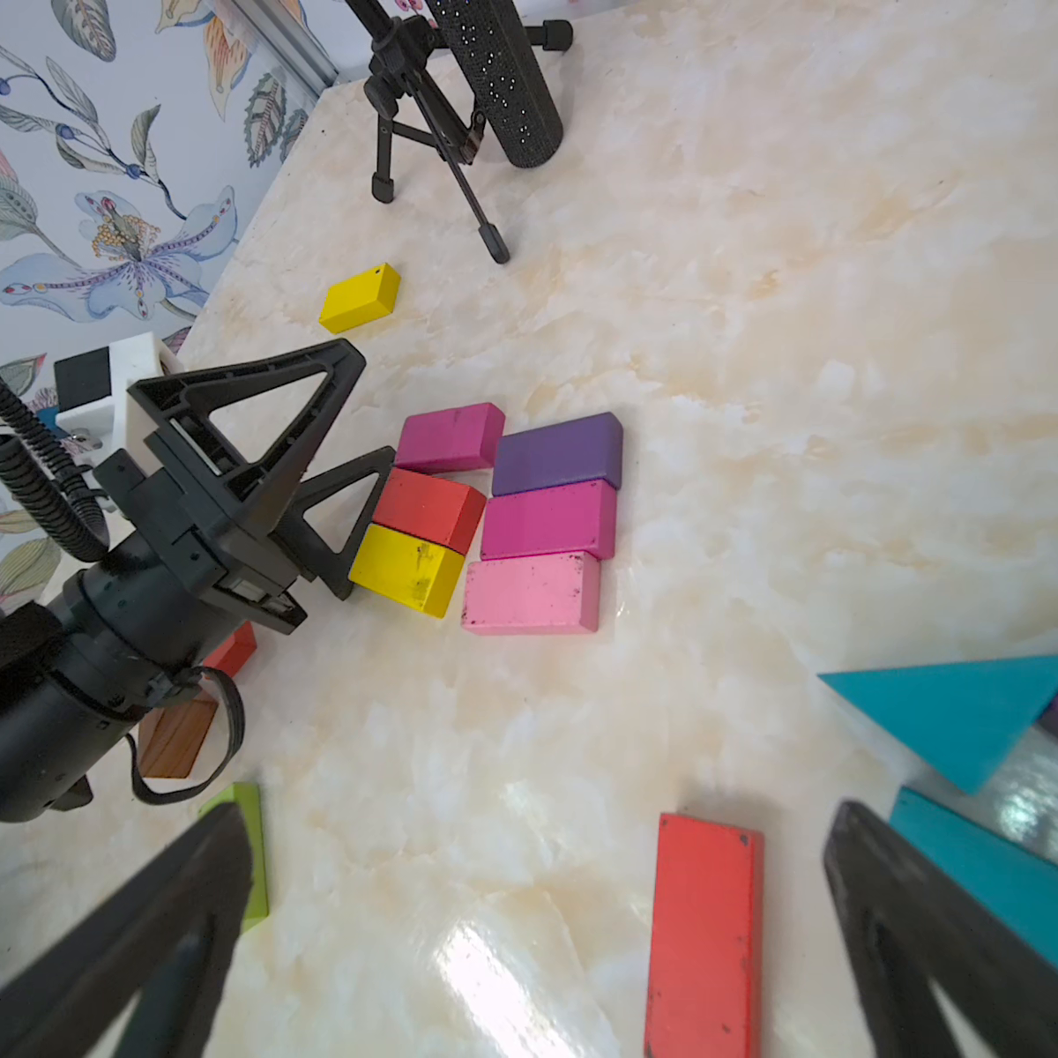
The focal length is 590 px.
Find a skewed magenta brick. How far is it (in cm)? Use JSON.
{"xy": [452, 438], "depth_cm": 30.5}
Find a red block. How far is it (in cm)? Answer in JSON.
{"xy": [705, 935], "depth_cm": 17.1}
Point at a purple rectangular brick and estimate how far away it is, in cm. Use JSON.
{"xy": [564, 453], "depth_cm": 26.3}
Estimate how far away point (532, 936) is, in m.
0.212
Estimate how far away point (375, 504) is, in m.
0.317
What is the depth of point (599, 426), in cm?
25.8
